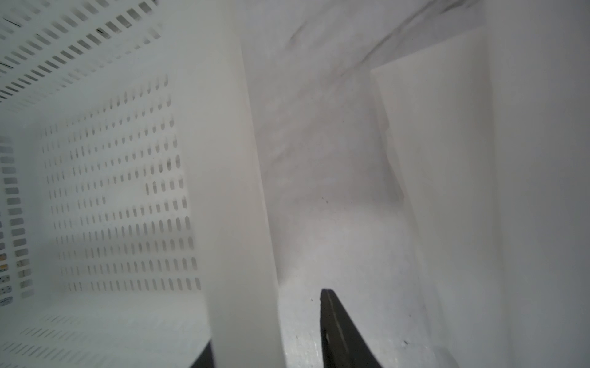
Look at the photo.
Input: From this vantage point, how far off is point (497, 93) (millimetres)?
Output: That's 112mm.
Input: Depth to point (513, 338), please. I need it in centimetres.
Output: The camera is 11.3cm from point (513, 338).
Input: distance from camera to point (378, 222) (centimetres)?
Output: Approximately 13.3cm.
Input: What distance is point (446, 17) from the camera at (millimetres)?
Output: About 119mm.
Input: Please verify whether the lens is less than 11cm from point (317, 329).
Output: no
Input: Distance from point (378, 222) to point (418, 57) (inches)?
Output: I'd say 3.8in.
